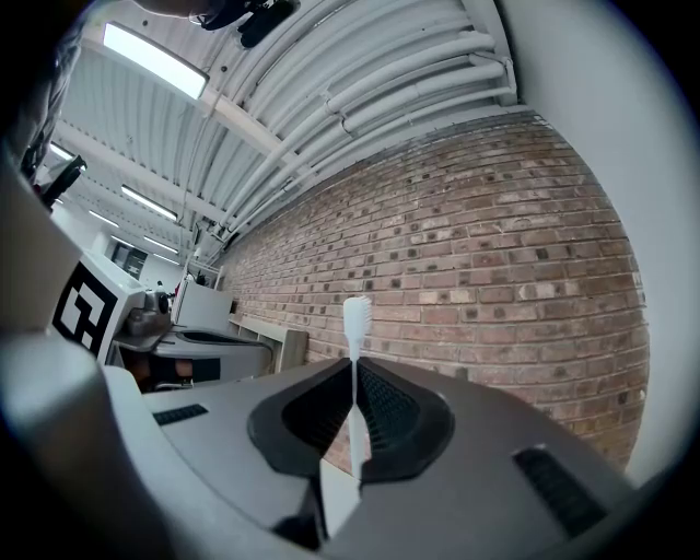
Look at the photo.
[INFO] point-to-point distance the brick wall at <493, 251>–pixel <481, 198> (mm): 230
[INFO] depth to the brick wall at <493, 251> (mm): 440
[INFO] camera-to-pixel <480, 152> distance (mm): 547
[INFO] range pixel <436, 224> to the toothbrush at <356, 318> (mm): 621
